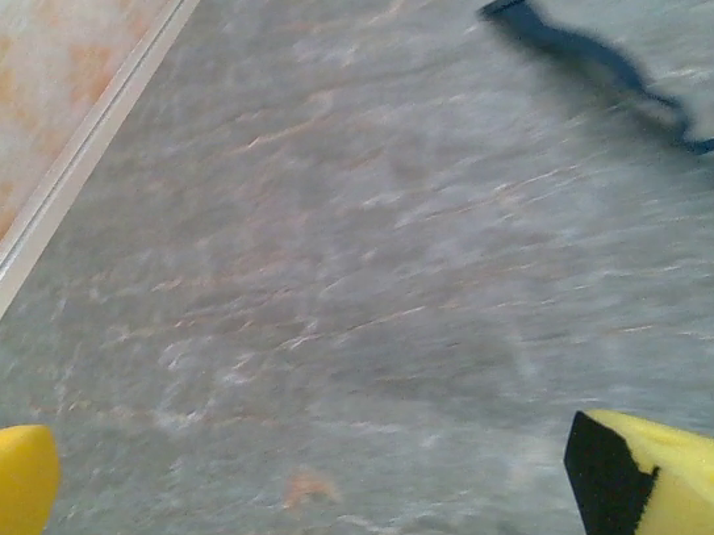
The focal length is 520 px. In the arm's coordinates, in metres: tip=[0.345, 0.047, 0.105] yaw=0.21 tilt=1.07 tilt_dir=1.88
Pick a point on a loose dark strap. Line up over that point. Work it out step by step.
Loose dark strap: at (600, 57)
Spot straight below the gripper: (367, 514)
Offset right in the picture ≈ 0.123 m
Offset up in the picture ≈ 0.185 m
Picture right, in the arm's axes = (cos(yaw), sin(yaw)) = (cos(0.21), sin(0.21)) = (0.978, 0.208)
Picture up, in the arm's axes = (-sin(yaw), cos(yaw)) = (-0.208, 0.978)
Move = offset right × picture right + offset up × picture up = 0.123 × (0.978, 0.208) + 0.185 × (-0.208, 0.978) = (0.082, 0.207) m
Target = tip + move = (0.345, 0.047) + (0.082, 0.207) = (0.427, 0.254) m
Length of the move = √(0.082² + 0.207²) = 0.223 m
Lined up before moving (within 0.02 m)? 0.223 ≥ 0.02, so no
